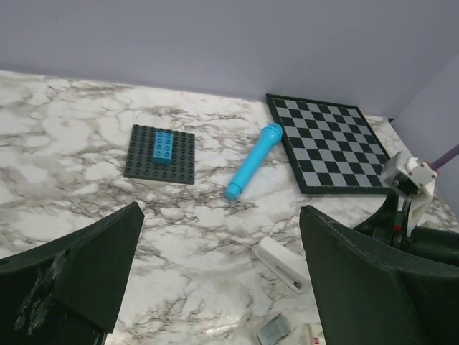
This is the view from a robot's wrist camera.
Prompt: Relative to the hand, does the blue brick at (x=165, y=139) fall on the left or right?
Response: Left

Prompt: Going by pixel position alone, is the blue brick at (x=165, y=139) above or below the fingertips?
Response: Above

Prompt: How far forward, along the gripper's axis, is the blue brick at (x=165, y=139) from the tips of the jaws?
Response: 13 in

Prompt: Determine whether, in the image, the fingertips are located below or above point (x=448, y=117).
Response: Below

